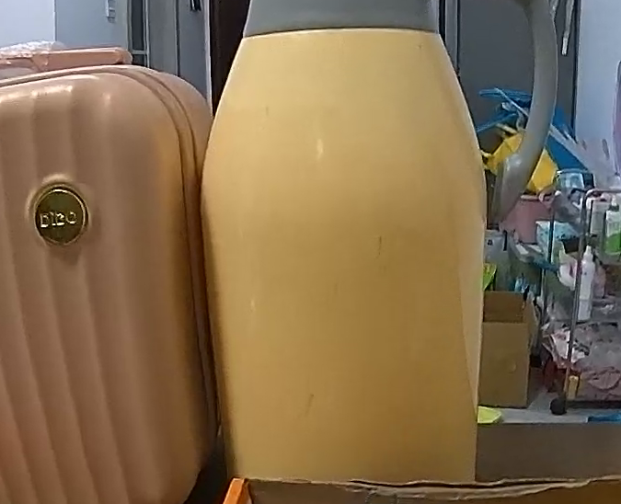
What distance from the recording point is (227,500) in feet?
0.840

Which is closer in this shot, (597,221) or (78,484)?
(78,484)

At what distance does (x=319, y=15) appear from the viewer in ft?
0.945

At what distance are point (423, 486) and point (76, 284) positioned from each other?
17.5 centimetres

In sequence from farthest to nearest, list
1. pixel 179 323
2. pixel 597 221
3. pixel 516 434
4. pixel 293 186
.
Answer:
pixel 597 221
pixel 516 434
pixel 179 323
pixel 293 186

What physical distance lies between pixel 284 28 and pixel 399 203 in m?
0.093

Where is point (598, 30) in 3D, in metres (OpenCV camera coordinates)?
(1.042, -0.877, 2.348)

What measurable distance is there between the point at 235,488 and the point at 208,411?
0.267 ft

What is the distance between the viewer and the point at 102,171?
0.283 metres

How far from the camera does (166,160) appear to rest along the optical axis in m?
0.302

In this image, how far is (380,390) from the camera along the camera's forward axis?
0.307 metres

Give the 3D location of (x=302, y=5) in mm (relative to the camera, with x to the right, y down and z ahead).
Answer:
(-6, -109, 289)

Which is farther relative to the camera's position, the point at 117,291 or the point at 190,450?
the point at 190,450

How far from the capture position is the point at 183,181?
316 mm

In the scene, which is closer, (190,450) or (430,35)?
(430,35)

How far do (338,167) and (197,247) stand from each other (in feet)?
0.268

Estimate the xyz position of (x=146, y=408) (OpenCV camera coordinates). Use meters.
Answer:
(-0.078, 0.071, 0.312)

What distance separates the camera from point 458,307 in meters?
0.320

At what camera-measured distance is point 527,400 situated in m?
2.011

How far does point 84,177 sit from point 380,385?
16.1cm

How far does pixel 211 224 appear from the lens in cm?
31.1

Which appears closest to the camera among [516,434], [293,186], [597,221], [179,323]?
[293,186]

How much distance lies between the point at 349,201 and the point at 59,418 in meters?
0.172
